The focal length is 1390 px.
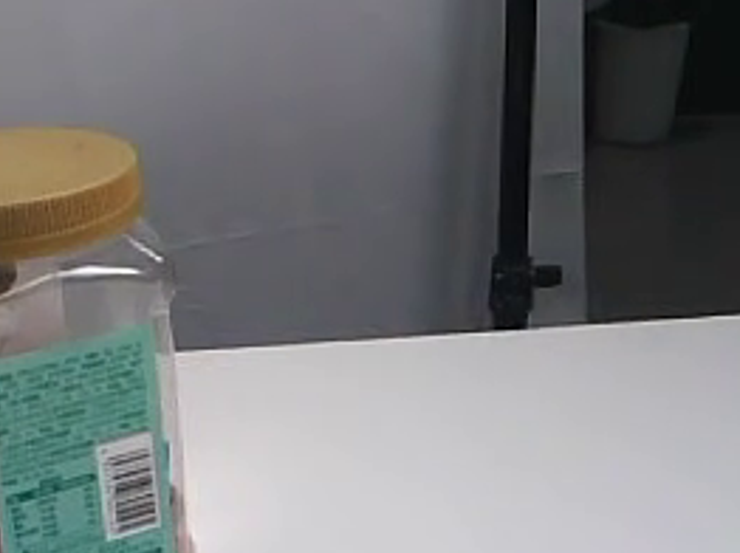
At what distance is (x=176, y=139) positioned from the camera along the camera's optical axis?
2.995 ft

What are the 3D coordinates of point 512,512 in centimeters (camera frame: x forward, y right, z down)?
(55.3, 5.5, 9.3)

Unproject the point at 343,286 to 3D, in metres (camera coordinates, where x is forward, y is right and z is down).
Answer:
(0.961, -0.018, 0.007)

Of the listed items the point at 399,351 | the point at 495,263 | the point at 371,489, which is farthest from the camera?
the point at 495,263

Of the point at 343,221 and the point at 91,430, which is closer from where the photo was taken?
the point at 91,430

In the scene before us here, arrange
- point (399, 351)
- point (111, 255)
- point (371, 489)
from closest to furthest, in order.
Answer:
1. point (111, 255)
2. point (371, 489)
3. point (399, 351)

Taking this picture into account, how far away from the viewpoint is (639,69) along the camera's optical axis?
119.11 inches

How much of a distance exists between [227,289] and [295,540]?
43.4 centimetres

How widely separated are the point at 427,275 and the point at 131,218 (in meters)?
0.529

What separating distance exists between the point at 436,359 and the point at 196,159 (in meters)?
0.299

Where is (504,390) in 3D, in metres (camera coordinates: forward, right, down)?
(0.655, 0.061, 0.053)

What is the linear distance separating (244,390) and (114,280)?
0.218 m

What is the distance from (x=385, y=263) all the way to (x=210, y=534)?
0.440 meters

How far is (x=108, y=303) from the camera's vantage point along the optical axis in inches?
17.74

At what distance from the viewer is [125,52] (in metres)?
0.889

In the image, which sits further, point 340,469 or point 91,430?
point 340,469

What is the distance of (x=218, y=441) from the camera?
61.1 cm

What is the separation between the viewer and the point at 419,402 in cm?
64.4

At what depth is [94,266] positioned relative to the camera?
1.448ft

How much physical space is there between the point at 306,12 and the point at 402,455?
0.386 meters

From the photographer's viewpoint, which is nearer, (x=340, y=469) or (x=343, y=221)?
(x=340, y=469)

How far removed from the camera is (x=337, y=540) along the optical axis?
1.752 feet

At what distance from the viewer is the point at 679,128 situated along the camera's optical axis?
319.5 cm
